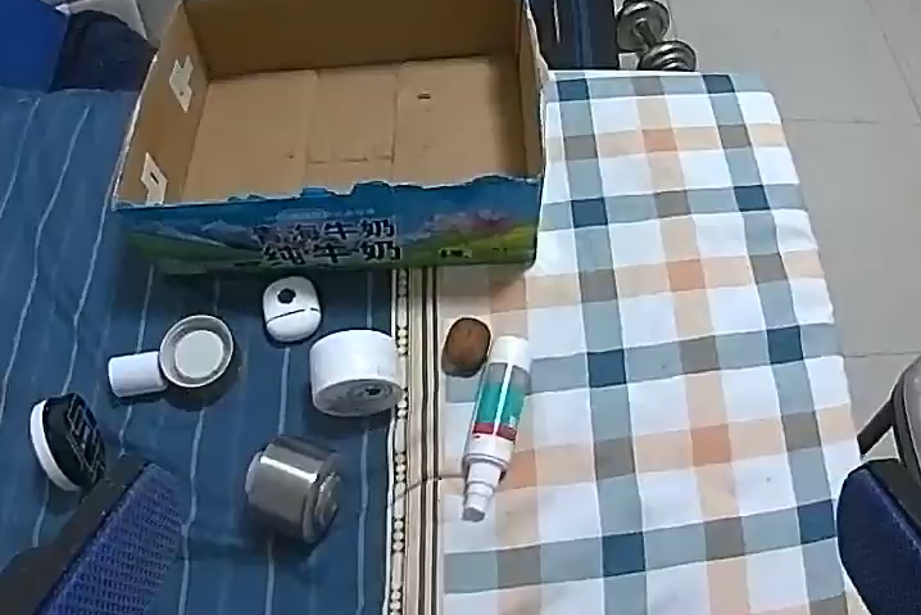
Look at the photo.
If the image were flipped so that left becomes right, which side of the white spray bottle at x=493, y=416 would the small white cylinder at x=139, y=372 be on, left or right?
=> Right.
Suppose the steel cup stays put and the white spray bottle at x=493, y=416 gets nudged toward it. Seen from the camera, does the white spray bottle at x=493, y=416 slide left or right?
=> Left.
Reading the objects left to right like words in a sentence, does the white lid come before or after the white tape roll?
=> Before.
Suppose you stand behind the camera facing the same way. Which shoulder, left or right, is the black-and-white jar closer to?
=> Left.
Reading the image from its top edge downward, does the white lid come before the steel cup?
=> Yes.
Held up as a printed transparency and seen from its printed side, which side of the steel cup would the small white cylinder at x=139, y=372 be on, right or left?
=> Left.
